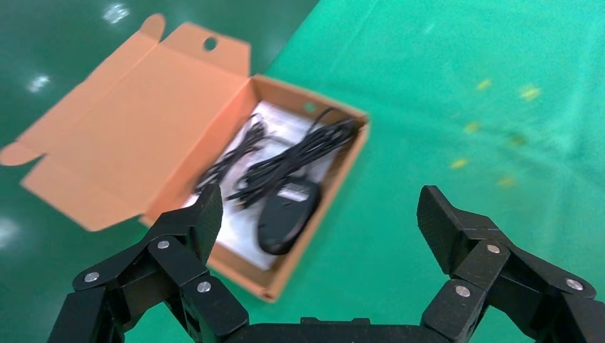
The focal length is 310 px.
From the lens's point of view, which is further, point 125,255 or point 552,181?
point 552,181

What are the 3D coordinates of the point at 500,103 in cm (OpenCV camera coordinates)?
(23.8, -8.7, 37.2)

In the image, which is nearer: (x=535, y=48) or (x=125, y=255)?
(x=125, y=255)

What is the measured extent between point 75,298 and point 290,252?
257 mm

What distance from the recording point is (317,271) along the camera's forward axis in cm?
33.3

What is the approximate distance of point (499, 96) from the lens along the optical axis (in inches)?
14.83

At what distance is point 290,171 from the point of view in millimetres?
369

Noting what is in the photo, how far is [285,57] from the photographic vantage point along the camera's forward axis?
0.471 m

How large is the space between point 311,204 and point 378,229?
0.078 metres

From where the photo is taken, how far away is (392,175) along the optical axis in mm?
360

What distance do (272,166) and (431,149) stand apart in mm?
188

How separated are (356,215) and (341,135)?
9.8 cm

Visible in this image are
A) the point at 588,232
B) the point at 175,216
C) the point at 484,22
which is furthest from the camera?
the point at 484,22

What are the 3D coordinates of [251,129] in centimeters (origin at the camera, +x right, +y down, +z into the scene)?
(-6.8, -6.0, 40.8)

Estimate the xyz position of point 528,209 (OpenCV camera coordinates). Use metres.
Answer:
(0.231, 0.035, 0.316)

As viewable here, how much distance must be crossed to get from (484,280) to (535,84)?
39.3 centimetres

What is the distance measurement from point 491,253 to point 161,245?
0.357 ft

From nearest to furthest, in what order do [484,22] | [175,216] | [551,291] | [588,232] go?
1. [551,291]
2. [175,216]
3. [588,232]
4. [484,22]

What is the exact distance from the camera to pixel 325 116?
1.274 feet

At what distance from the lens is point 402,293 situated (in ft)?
1.009

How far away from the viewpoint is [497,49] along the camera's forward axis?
406 mm

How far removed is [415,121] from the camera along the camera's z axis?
38.3 centimetres

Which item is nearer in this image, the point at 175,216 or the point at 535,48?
the point at 175,216
